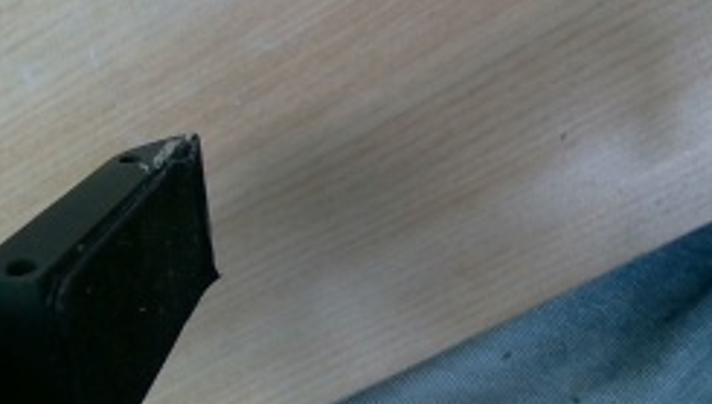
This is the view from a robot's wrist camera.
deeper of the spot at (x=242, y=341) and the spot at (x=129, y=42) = spot at (x=242, y=341)
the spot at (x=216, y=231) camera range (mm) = 127
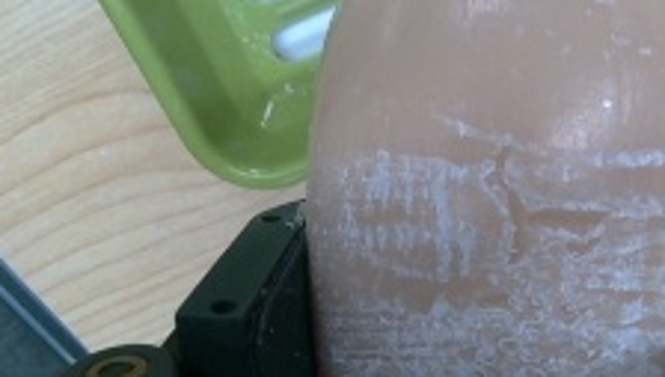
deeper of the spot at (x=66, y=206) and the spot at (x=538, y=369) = spot at (x=66, y=206)
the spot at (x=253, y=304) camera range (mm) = 73
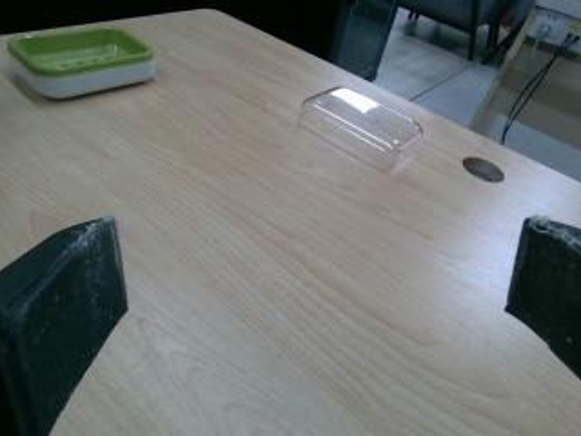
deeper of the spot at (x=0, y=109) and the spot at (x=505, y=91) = spot at (x=505, y=91)
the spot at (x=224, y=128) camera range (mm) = 434
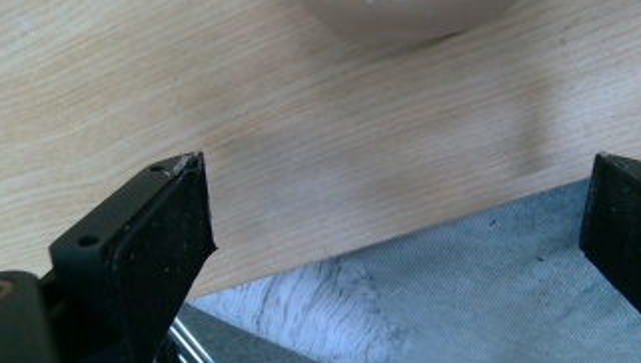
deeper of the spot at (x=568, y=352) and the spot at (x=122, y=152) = spot at (x=568, y=352)
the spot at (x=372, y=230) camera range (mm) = 124
